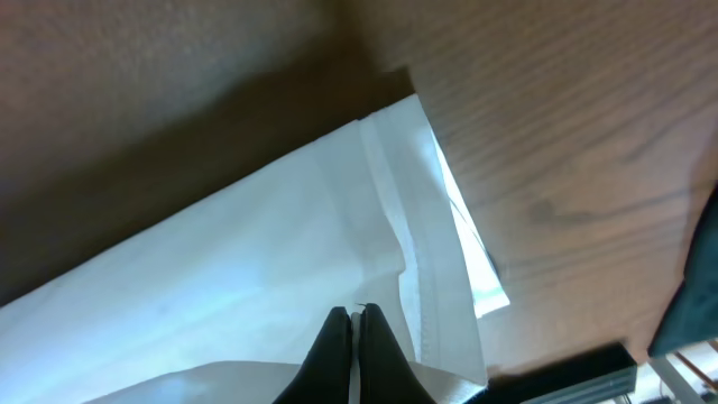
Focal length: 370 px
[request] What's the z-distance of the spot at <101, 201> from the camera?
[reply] That's 0.160 m.
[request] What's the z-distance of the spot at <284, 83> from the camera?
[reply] That's 0.141 m.
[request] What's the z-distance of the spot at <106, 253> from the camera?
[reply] That's 0.177 m.
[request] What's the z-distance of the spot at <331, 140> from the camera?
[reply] That's 0.159 m.
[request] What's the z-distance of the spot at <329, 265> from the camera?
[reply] That's 0.198 m.
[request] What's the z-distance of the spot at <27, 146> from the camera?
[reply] That's 0.141 m.
